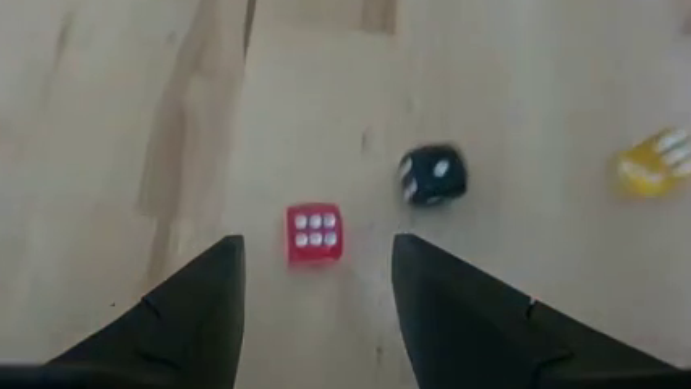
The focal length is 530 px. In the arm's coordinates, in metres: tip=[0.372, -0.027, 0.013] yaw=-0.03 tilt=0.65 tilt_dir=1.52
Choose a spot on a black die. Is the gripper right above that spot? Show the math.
Black die: at (434, 170)
Going straight down, the gripper lands at: (313, 265)
Gap right in the picture ≈ 0.031 m
Gap up in the picture ≈ 0.023 m
Picture right, in the arm's axes = (cos(yaw), sin(yaw)) = (cos(-0.03), sin(-0.03)) = (1.000, -0.030)
Picture up, in the arm's axes = (-sin(yaw), cos(yaw)) = (0.030, 1.000)
Move = gap right × picture right + gap up × picture up = 0.031 × (1.000, -0.030) + 0.023 × (0.030, 1.000) = (0.032, 0.022) m
Target = tip + move = (0.372, -0.027) + (0.032, 0.022) = (0.404, -0.005) m
Length of the move = √(0.032² + 0.022²) = 0.039 m
Lined up (within 0.02 m)? 0.039 ≥ 0.02, so no
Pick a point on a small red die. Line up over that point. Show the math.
Small red die: at (311, 219)
Going straight down, the gripper lands at: (313, 265)
Gap right in the picture ≈ 0.000 m
Gap up in the picture ≈ 0.012 m
Picture right, in the arm's axes = (cos(yaw), sin(yaw)) = (cos(-0.03), sin(-0.03)) = (1.000, -0.030)
Picture up, in the arm's axes = (-sin(yaw), cos(yaw)) = (0.030, 1.000)
Move = gap right × picture right + gap up × picture up = 0.000 × (1.000, -0.030) + 0.012 × (0.030, 1.000) = (0.000, 0.012) m
Target = tip + move = (0.372, -0.027) + (0.000, 0.012) = (0.372, -0.015) m
Length of the move = √(0.000² + 0.012²) = 0.012 m
Lined up already (within 0.02 m)? 0.012 < 0.02, so yes
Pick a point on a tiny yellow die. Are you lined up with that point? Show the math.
Tiny yellow die: at (661, 162)
Going straight down, the gripper lands at: (313, 265)
Gap right in the picture ≈ 0.095 m
Gap up in the picture ≈ 0.027 m
Picture right, in the arm's axes = (cos(yaw), sin(yaw)) = (cos(-0.03), sin(-0.03)) = (1.000, -0.030)
Picture up, in the arm's axes = (-sin(yaw), cos(yaw)) = (0.030, 1.000)
Move = gap right × picture right + gap up × picture up = 0.095 × (1.000, -0.030) + 0.027 × (0.030, 1.000) = (0.096, 0.024) m
Target = tip + move = (0.372, -0.027) + (0.096, 0.024) = (0.468, -0.003) m
Length of the move = √(0.096² + 0.024²) = 0.099 m
Lined up (within 0.02 m)? 0.099 ≥ 0.02, so no
